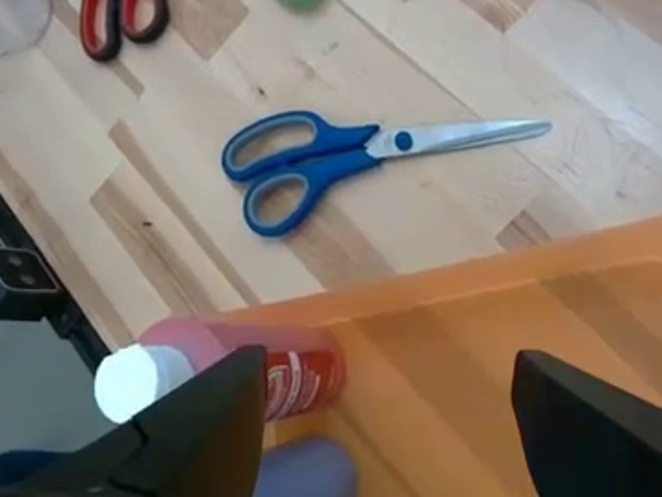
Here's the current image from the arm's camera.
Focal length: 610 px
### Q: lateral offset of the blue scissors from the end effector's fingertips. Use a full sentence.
The lateral move that lines the hand up with the blue scissors is 0.3 inches to the left.

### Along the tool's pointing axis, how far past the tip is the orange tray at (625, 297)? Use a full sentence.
The forward offset of the orange tray from the gripper's fingertips along the gripper's axis is 7.4 inches.

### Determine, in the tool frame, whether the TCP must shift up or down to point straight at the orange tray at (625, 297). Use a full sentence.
To aim directly at the orange tray at (625, 297), the end effector must shift, in its own frame, down.

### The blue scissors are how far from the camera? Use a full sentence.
Along the camera's viewing axis, the blue scissors are 14.4 inches out.

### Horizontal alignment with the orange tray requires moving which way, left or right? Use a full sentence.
To bring the tool in line with the orange tray, nudge it right.

